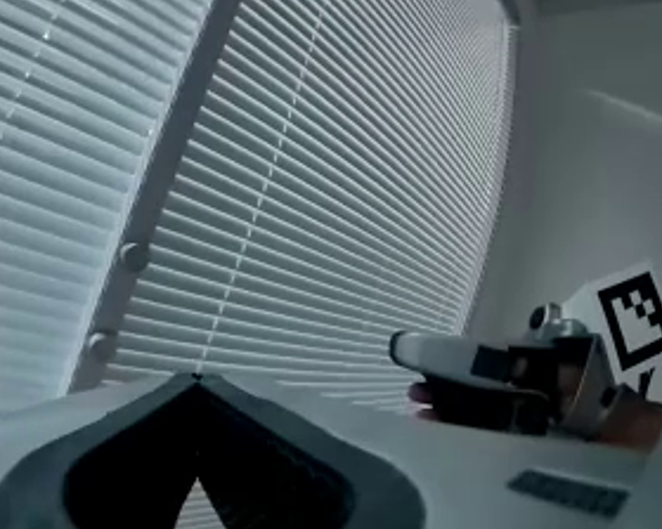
| lens-to-point at column 263, row 48 distance | 0.455 metres |
| lens-to-point at column 218, row 284 distance | 0.488 metres |
| lens-to-point at column 329, row 312 distance | 0.709 metres |
